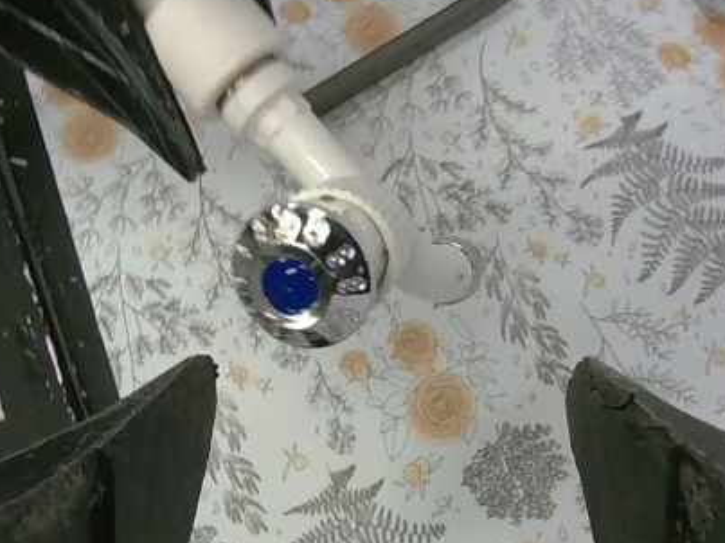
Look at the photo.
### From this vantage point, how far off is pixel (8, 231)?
approximately 45.8 cm

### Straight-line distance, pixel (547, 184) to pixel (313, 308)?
approximately 32.1 cm

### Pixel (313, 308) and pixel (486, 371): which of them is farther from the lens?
pixel (486, 371)

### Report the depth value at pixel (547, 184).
approximately 45.7 cm

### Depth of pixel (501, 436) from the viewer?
approximately 41.5 cm

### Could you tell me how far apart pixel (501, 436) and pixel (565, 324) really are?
approximately 8.0 cm

